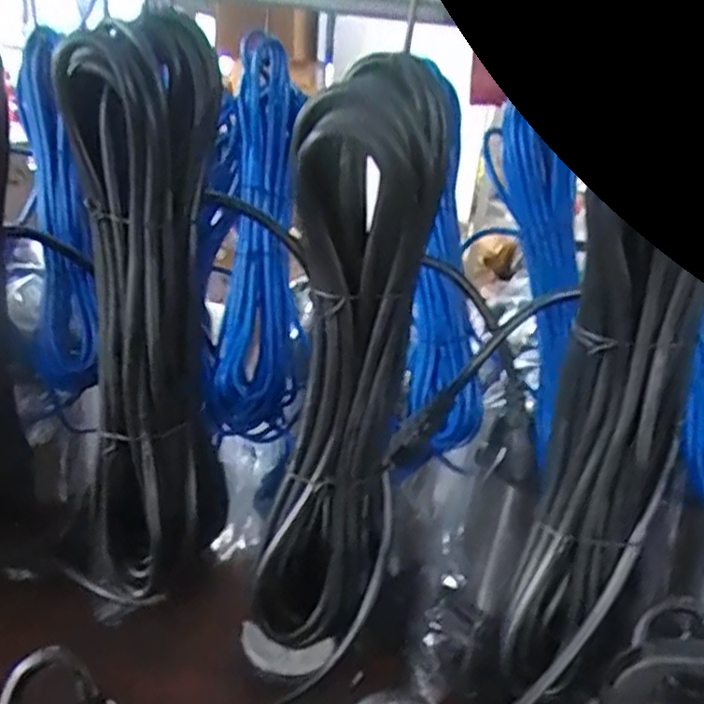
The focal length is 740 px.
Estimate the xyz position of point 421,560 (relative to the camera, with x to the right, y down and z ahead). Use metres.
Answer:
(0.079, 0.238, 0.848)

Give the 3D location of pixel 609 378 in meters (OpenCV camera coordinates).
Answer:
(0.137, 0.014, 0.396)

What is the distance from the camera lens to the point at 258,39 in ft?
2.28

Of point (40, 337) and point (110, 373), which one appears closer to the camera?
point (110, 373)

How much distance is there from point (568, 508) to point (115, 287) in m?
0.29

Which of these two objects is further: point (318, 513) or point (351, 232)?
point (318, 513)

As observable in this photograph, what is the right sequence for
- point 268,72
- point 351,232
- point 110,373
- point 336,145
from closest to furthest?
1. point 336,145
2. point 351,232
3. point 110,373
4. point 268,72

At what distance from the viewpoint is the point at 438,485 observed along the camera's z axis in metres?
0.87

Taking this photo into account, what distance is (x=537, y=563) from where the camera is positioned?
44.1 centimetres

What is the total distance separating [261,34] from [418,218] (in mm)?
393

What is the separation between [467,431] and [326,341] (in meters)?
0.35

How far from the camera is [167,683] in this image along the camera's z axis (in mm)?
901

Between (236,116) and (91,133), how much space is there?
1.100 ft

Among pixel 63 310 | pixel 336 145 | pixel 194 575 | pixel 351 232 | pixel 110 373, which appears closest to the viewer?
pixel 336 145

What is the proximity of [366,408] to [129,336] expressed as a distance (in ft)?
0.48

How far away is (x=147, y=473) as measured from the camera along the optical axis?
467mm

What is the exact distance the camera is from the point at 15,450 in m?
0.53

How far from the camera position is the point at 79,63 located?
1.239 ft

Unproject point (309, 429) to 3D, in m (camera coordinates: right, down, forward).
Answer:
(-0.026, 0.046, 0.446)

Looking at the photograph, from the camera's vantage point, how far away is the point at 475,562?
812 millimetres

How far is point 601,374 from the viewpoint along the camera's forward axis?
1.298 feet

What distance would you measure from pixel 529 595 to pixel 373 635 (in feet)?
1.56
